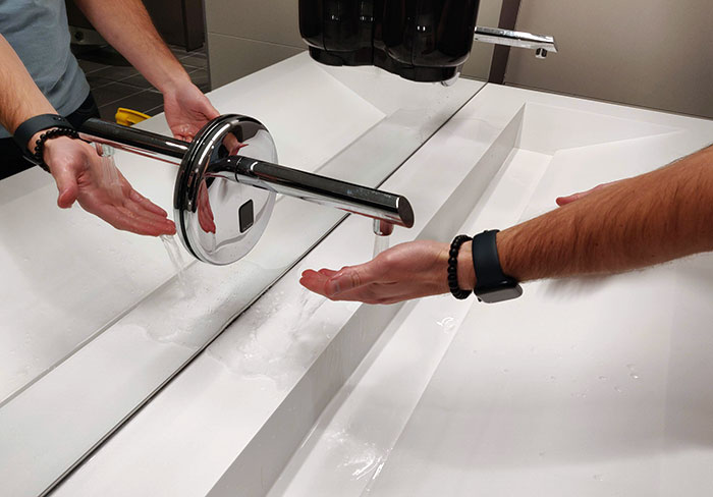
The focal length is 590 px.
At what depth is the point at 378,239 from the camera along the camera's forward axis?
73cm

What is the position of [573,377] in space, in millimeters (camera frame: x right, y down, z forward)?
(290, 172, 789)

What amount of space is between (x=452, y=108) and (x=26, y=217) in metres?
1.01

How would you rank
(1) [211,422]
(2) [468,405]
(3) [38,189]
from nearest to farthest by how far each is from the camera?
(3) [38,189] < (1) [211,422] < (2) [468,405]

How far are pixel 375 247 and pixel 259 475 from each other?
293mm

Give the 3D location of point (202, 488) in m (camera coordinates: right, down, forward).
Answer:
(-0.14, 0.22, 0.55)

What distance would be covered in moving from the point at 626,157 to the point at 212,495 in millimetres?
1161

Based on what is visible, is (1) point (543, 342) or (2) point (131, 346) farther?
(1) point (543, 342)

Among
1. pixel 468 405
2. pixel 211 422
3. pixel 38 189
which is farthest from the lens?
pixel 468 405

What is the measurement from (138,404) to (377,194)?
0.33 meters

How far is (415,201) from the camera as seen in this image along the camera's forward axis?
1007 millimetres

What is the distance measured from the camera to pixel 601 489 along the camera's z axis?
25.0 inches

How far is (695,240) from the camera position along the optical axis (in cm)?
57

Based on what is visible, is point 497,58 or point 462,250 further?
point 497,58

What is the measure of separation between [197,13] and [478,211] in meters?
0.76

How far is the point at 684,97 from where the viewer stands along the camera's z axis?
1.63m

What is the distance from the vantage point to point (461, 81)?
1.43 m

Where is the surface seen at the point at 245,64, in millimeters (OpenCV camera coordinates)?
(-129, -215, 692)

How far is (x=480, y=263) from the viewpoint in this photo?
0.68m

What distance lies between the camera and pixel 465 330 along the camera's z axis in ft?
2.96

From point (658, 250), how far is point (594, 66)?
124 cm

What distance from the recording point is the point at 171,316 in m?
0.68

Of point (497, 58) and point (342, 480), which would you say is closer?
point (342, 480)
